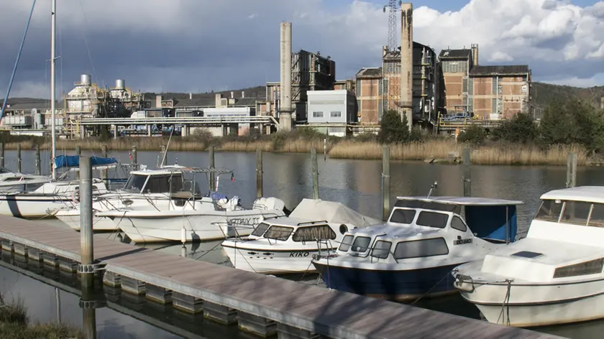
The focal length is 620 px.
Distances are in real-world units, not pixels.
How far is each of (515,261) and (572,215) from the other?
113 inches

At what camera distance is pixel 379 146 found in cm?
7181

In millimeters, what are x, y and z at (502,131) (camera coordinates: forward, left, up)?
(73875, -23939, 4582)

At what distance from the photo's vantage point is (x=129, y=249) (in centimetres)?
2000

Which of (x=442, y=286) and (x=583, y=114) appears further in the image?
(x=583, y=114)

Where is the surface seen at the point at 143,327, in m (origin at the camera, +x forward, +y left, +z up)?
(15.48, 3.96, -3.96)

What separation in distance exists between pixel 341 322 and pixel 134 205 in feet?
50.9

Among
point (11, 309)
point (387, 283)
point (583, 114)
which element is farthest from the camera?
point (583, 114)

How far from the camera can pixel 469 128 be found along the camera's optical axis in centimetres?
7875

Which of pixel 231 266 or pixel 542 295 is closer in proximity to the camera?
pixel 542 295

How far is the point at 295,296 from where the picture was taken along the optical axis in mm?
14203

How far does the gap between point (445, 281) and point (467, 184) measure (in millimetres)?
10083

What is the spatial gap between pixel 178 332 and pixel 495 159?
5055cm

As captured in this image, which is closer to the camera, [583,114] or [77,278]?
[77,278]

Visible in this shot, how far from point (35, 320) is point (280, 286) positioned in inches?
237

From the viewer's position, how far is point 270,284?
50.4 ft

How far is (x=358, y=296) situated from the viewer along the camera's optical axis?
46.1 ft

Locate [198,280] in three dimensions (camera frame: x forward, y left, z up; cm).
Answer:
(1575, 264, -282)

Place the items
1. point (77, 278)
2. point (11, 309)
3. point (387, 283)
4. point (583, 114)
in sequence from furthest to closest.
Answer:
point (583, 114), point (77, 278), point (387, 283), point (11, 309)

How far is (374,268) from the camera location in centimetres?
1648

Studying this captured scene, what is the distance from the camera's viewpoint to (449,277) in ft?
57.3

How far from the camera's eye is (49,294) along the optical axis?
18.3 meters

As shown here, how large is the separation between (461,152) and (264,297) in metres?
56.1
